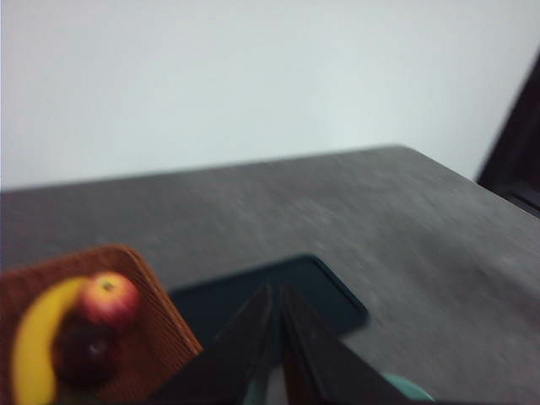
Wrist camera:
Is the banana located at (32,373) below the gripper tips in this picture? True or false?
True.
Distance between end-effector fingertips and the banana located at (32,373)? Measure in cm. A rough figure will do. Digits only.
37
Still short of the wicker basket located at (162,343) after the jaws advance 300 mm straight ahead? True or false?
False.
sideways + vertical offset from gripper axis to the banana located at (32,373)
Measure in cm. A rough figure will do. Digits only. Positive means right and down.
(-24, 21)
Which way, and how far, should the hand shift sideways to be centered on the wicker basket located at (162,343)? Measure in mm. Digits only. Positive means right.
-131
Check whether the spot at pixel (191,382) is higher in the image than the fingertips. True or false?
False.
